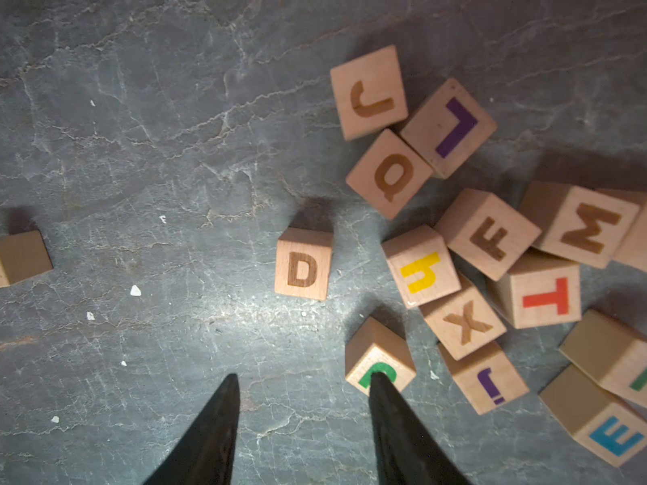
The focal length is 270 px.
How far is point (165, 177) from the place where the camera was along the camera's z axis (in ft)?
0.557

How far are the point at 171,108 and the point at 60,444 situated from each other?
0.304m

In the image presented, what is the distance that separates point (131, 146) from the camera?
6.54 inches

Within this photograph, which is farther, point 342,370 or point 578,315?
point 342,370

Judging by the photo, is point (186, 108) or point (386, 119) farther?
point (186, 108)

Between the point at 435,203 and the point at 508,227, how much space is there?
0.128 ft

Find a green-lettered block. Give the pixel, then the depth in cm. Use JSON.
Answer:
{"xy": [377, 357], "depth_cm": 15.6}

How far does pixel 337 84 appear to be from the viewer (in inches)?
4.91

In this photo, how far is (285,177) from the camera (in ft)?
0.541

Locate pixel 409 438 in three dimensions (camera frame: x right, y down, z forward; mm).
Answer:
(21, 44, 69)

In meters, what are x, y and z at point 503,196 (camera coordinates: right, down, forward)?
(0.100, -0.024, 0.160)

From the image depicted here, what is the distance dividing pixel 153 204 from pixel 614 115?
0.264 meters

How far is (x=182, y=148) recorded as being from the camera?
165mm

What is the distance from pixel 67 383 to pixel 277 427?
18.5 centimetres

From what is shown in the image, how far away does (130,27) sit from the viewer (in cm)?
14.9

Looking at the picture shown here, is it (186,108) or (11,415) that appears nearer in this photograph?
(186,108)

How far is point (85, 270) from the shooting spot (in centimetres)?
19.1

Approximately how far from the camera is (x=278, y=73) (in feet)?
0.496
